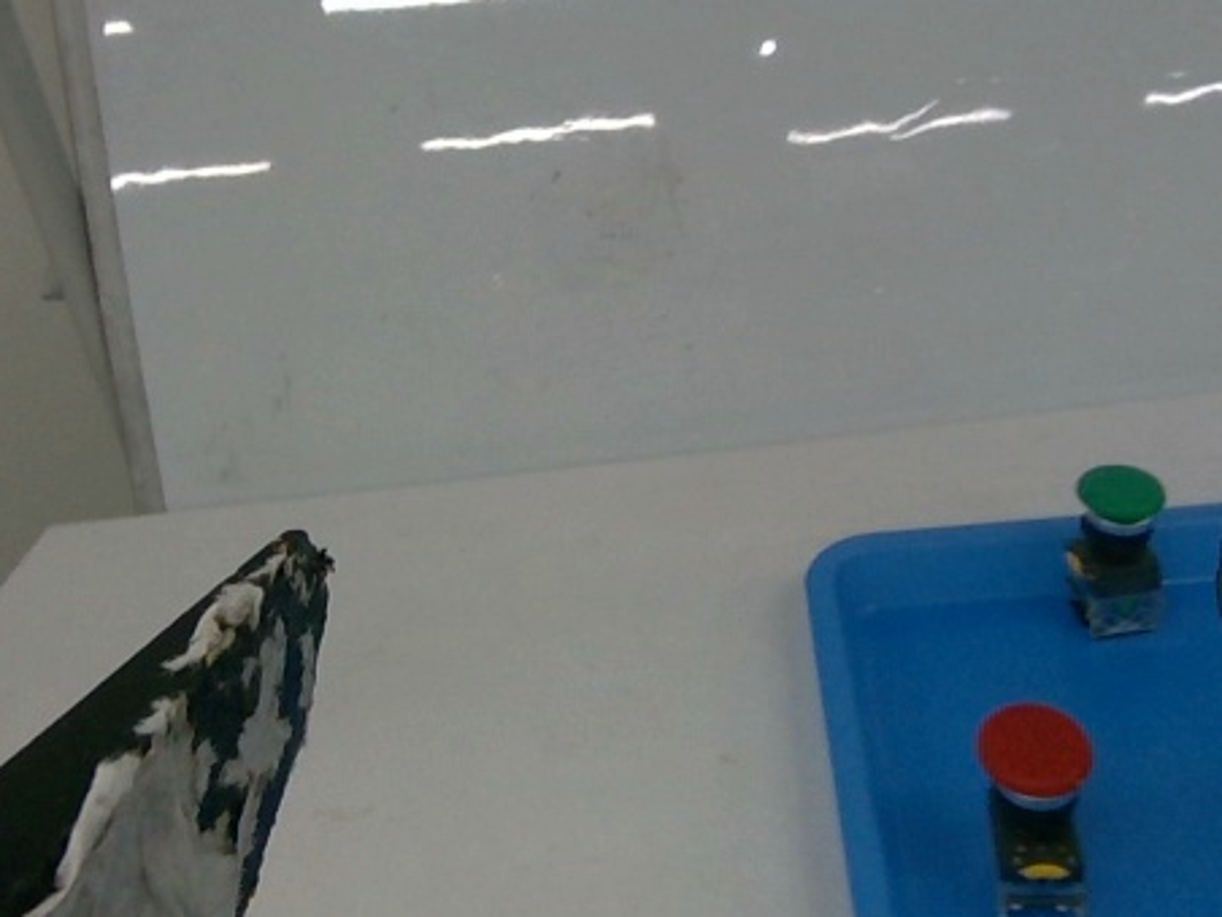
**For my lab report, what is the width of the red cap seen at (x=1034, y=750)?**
3.6 cm

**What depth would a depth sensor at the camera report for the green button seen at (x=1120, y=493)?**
48.0 cm

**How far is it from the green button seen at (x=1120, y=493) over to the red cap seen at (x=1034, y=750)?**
15.4 cm

